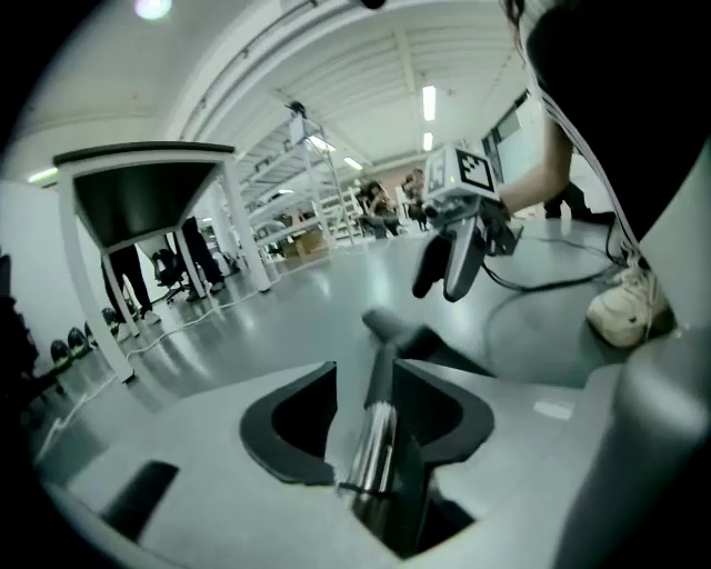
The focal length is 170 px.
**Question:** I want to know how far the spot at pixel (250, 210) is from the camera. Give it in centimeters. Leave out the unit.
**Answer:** 201.5

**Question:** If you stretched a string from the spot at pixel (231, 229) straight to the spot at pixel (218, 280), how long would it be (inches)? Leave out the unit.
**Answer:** 54.4

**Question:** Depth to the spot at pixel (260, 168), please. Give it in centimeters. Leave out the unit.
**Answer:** 169.9

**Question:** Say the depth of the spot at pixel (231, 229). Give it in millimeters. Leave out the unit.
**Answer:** 2220

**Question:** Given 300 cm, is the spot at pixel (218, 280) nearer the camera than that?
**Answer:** yes

